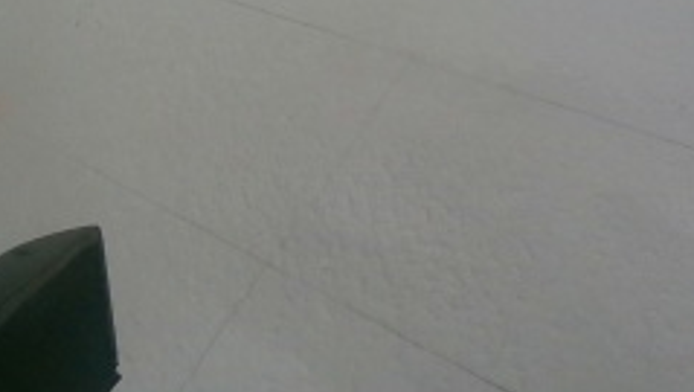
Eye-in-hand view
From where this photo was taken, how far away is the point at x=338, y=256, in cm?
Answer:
19.9cm, roughly.
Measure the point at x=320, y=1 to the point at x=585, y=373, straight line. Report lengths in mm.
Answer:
Best guess: 174mm.
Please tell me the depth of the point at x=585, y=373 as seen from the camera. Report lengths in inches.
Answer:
Approximately 6.5in.
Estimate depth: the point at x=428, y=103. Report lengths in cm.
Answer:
Around 22.2cm.
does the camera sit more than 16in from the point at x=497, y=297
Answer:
no
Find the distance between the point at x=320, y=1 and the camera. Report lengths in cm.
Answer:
Roughly 25.9cm.
